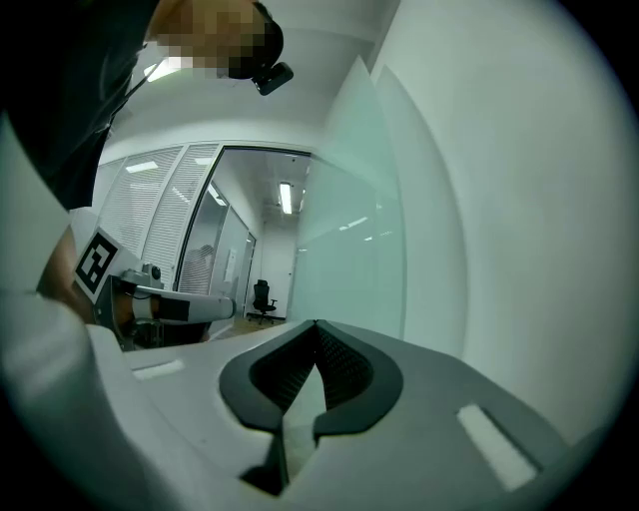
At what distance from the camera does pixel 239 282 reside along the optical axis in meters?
2.945

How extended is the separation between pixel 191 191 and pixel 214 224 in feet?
3.114

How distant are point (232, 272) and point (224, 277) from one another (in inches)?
12.25

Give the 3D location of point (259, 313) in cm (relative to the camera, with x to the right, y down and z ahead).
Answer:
(-154.0, 160.2, 354.1)

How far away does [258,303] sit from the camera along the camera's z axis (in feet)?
11.325

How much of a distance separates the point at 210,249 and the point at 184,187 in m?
1.039

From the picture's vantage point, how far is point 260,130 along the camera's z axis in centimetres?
108.8

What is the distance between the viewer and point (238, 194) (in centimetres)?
226.3

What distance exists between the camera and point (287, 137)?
1.106m

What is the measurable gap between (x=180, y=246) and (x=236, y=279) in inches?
83.62

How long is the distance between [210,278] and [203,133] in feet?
5.809

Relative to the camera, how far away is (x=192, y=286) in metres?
1.427

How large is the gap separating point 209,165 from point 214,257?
1346mm

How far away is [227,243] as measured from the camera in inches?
86.82

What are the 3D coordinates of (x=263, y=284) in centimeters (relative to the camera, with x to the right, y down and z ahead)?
(-144.1, 86.3, 367.8)

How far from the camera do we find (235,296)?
9.048ft

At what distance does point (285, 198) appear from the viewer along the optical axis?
2.689 m

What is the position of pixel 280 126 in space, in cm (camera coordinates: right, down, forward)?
(-36.1, -114.7, 112.7)
